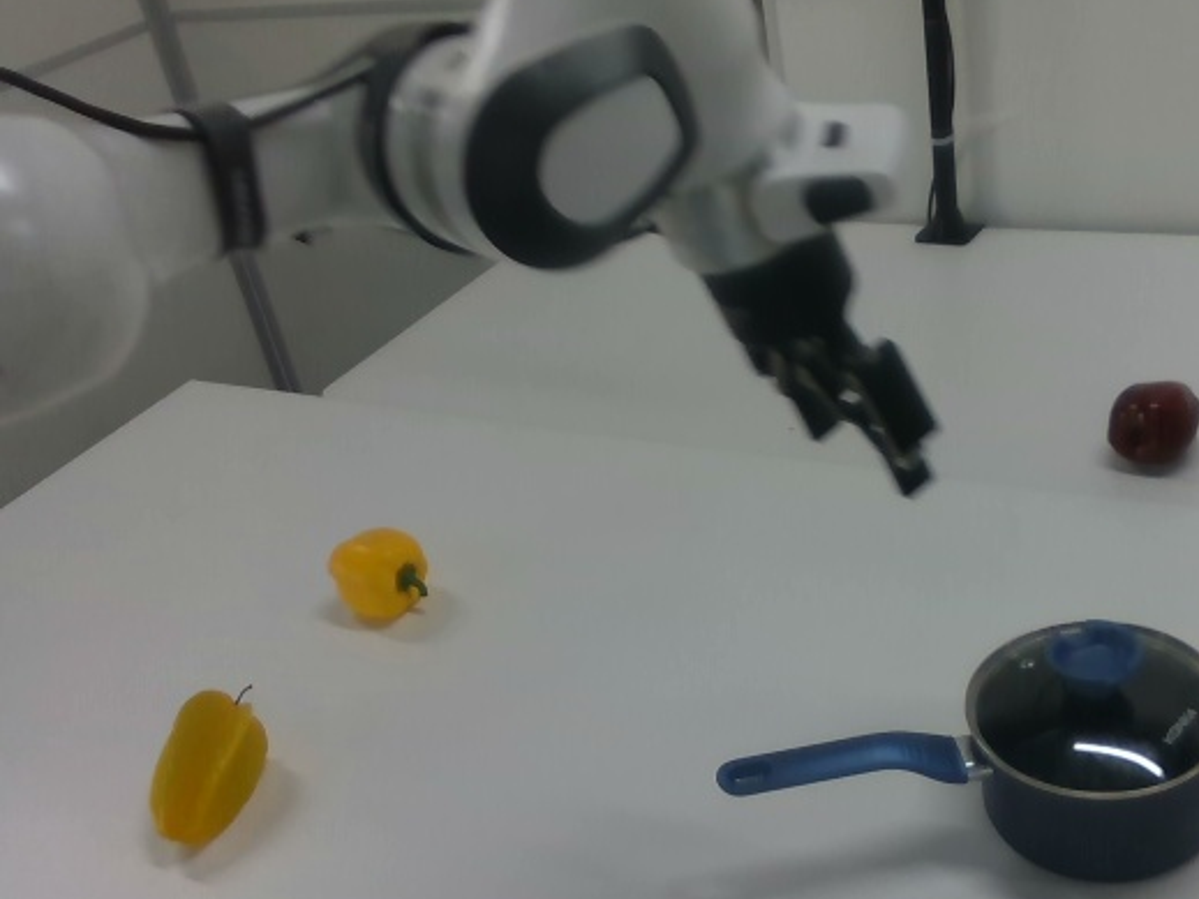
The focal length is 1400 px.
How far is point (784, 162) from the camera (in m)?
0.656
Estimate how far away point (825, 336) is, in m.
0.719
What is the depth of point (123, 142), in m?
0.563
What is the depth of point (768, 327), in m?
0.714
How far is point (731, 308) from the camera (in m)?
0.715
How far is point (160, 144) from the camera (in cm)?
58.9
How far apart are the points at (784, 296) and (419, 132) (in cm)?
19.5
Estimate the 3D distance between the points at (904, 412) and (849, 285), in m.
0.075
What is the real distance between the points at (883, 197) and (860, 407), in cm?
12.8
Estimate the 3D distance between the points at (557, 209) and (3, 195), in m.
0.209
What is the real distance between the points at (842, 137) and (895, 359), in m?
0.113
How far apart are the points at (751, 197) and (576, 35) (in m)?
0.115
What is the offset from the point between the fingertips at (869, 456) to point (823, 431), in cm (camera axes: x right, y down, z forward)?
-2.5, -1.7, 3.2
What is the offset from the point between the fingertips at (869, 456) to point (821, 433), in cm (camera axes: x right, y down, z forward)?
-2.6, -1.6, 3.1
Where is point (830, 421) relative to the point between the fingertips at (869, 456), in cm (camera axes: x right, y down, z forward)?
-2.1, -2.3, 3.2
